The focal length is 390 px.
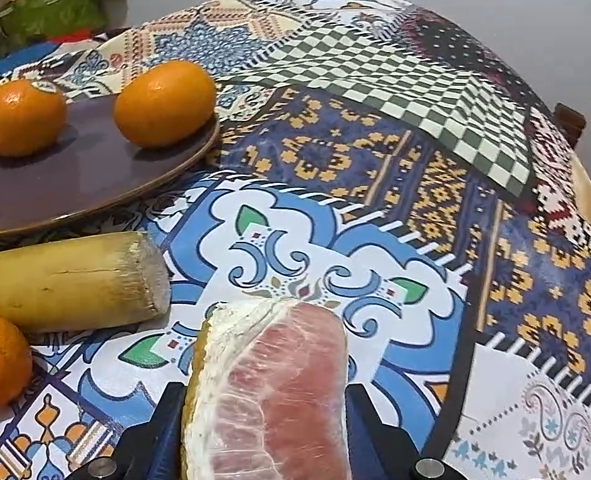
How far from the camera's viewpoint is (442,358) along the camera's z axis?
13.5 cm

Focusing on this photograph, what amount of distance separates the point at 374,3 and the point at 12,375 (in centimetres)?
54.5

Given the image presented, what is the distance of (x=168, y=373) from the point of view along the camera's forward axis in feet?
0.393

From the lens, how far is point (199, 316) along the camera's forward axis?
138mm

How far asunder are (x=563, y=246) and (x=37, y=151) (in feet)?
1.105

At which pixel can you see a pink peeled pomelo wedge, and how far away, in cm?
(274,450), 8.7 cm

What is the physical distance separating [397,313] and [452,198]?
9.4 centimetres

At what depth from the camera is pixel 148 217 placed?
0.581 ft

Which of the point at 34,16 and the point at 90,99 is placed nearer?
the point at 90,99

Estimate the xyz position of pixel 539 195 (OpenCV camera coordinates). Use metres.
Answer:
(0.179, -0.039, 0.243)

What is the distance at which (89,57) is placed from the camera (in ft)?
1.097

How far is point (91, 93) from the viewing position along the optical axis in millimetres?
297

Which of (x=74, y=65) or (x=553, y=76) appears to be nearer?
(x=74, y=65)

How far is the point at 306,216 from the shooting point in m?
0.175

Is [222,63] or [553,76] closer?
[222,63]

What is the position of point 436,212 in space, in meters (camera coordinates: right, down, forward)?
(0.076, -0.017, 0.200)

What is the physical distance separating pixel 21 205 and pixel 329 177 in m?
0.178

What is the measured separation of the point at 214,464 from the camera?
8.1 cm
